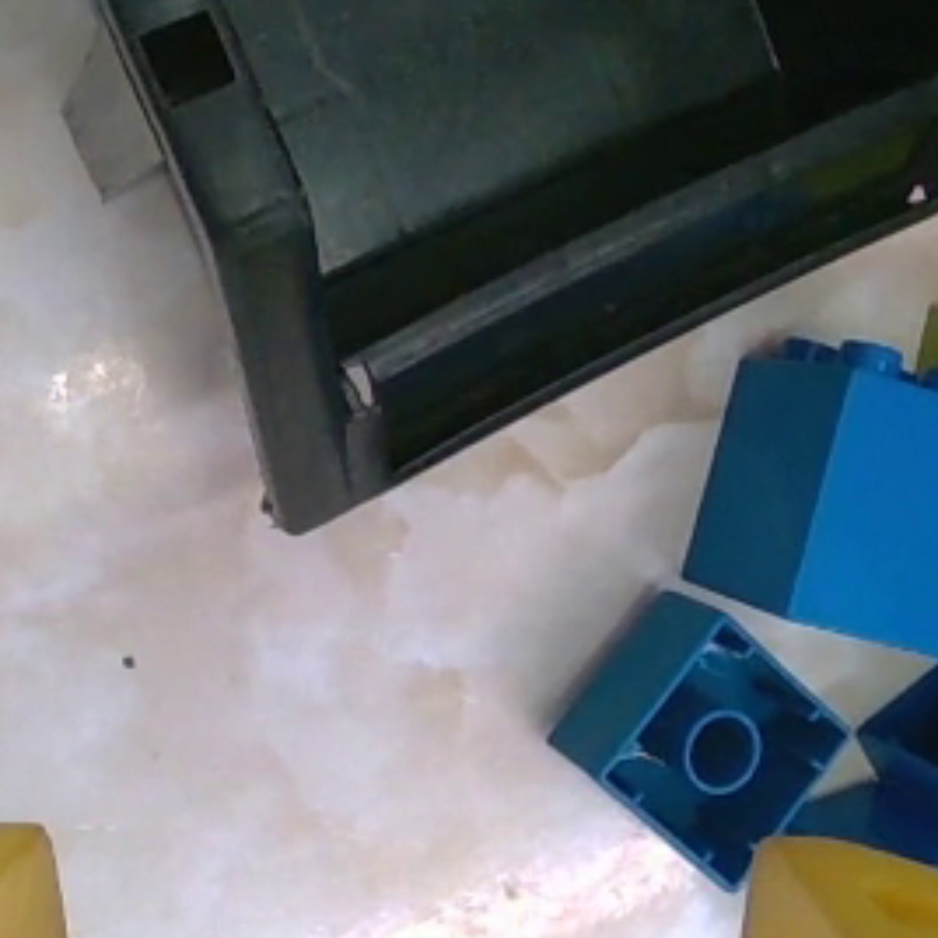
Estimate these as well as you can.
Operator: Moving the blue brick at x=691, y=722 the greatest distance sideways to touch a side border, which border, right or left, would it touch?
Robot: left
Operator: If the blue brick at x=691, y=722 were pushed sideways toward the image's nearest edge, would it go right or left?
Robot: right
